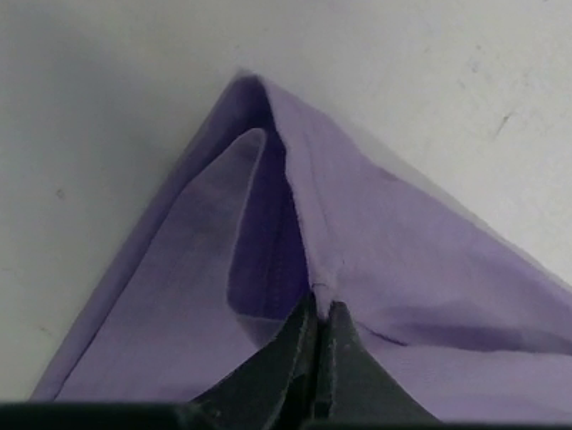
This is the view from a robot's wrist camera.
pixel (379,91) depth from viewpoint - 23.2 centimetres
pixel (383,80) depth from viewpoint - 23.0 centimetres
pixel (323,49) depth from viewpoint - 21.5 centimetres
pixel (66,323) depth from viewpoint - 22.2 centimetres
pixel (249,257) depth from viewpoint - 22.1 centimetres
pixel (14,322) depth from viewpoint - 21.4 centimetres
